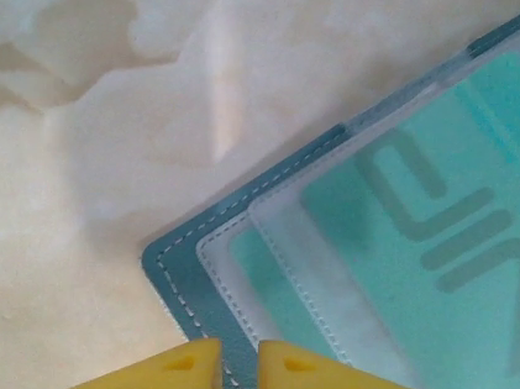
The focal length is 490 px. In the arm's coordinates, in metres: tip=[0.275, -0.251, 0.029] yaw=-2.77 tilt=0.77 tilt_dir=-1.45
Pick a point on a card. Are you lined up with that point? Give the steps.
Card: at (430, 257)
Where the gripper would land if it went straight down: (228, 360)
Gap right in the image ≈ 0.049 m
Gap up in the image ≈ 0.023 m
Image right, in the arm's axes = (cos(yaw), sin(yaw)) = (cos(-2.77), sin(-2.77)) = (-0.932, -0.363)
Image up, in the arm's axes = (-sin(yaw), cos(yaw)) = (0.363, -0.932)
Move = gap right * image right + gap up * image up = 0.049 * (-0.932, -0.363) + 0.023 * (0.363, -0.932) = (-0.037, -0.039) m
Goal = tip + move = (0.275, -0.251) + (-0.037, -0.039) = (0.238, -0.290) m
Length of the move = sqrt((-0.037)^2 + (-0.039)^2) = 0.054 m
Lined up (within 0.02 m)? 0.054 >= 0.02, so no
